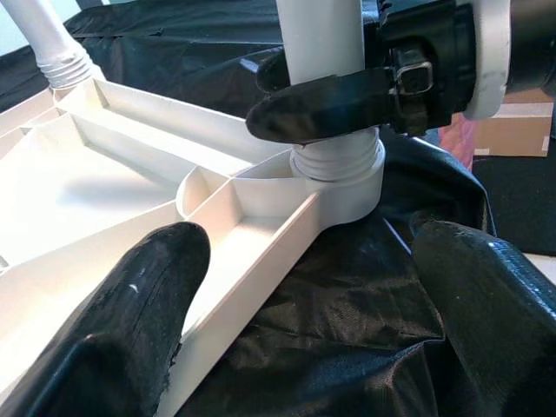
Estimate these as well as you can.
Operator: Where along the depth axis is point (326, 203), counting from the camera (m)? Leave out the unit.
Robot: 0.184
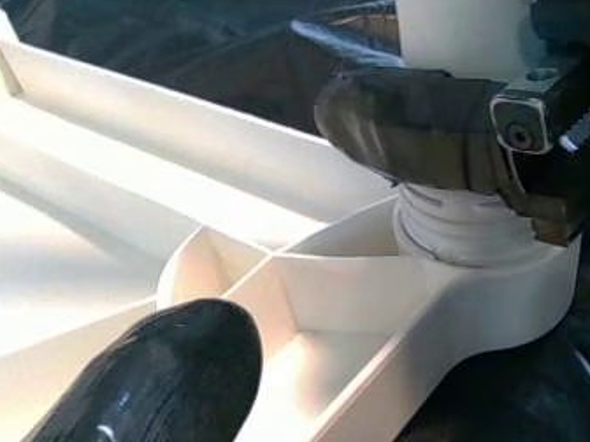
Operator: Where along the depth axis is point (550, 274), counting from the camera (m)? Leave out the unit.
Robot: 0.174
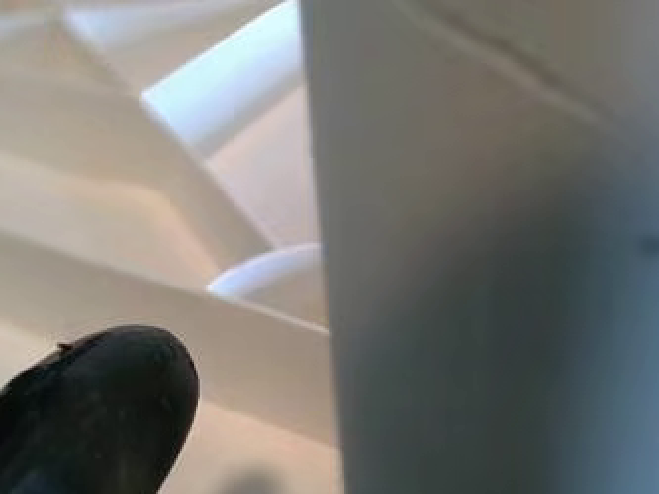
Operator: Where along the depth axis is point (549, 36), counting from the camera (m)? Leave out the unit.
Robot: 0.048
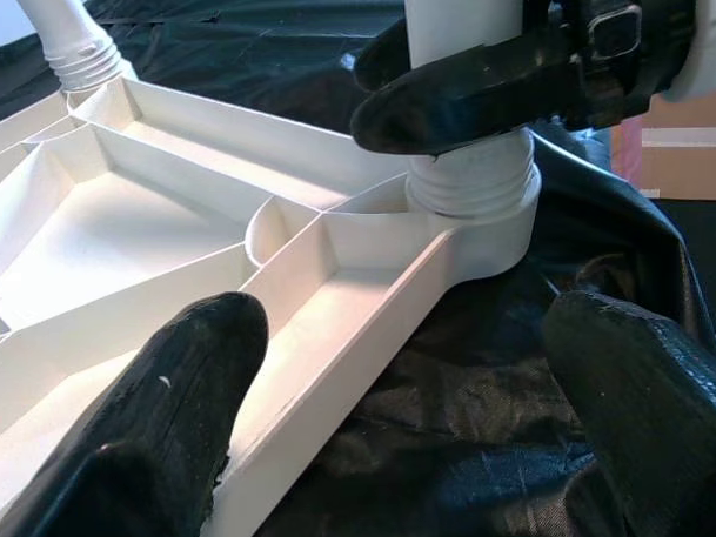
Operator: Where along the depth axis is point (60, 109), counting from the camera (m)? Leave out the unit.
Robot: 0.329
